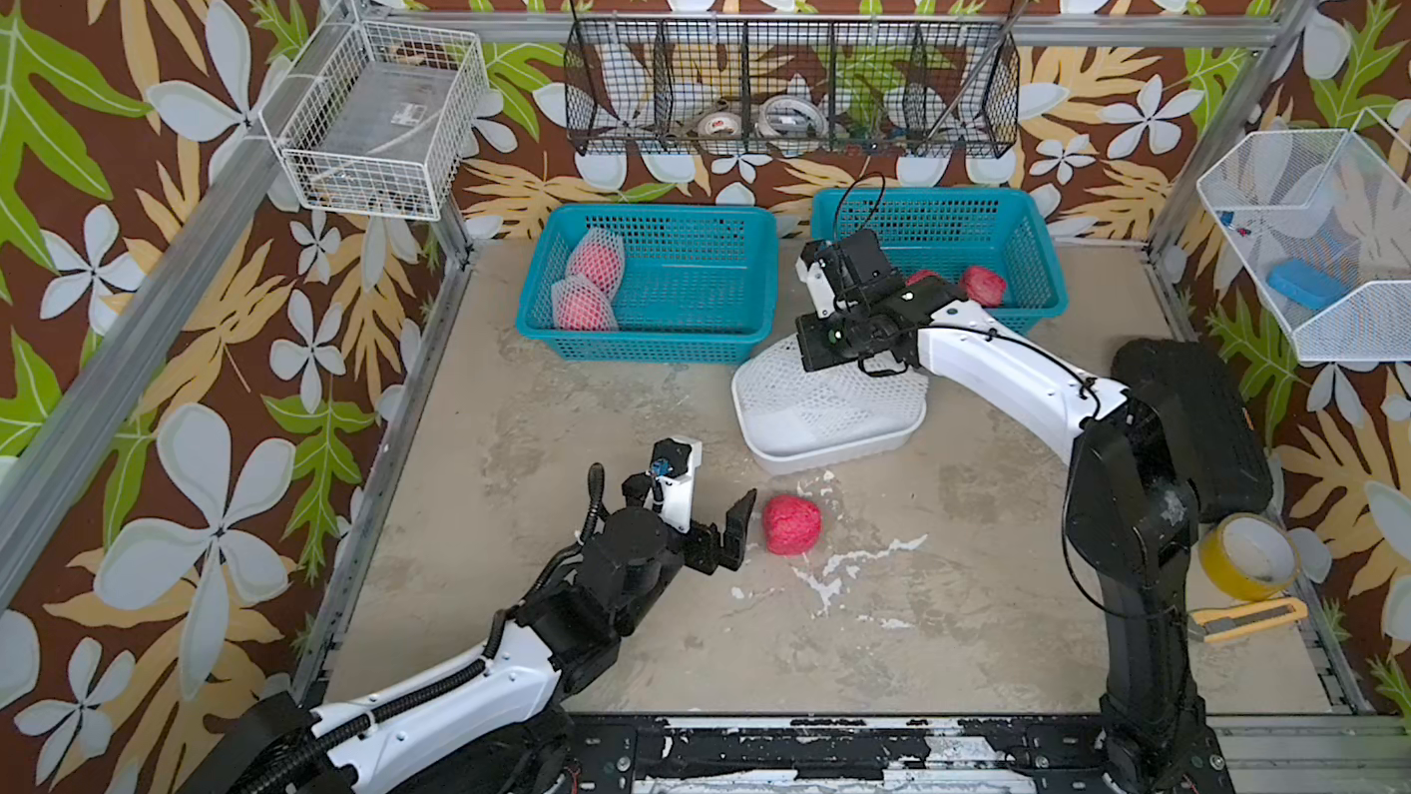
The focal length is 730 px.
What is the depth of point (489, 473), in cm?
96.7
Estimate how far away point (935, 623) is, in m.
0.849
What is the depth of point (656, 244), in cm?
117.4
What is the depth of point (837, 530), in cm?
92.1
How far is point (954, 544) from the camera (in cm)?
91.3
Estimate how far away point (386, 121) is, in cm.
87.3
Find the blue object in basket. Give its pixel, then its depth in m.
(1304, 284), 0.802 m
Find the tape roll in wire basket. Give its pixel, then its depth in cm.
(713, 125), 98.0 cm
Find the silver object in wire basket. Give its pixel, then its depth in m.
(792, 118), 0.987 m
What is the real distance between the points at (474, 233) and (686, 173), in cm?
39.8
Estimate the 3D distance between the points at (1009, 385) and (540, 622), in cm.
44.3
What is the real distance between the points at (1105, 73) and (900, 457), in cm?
60.7
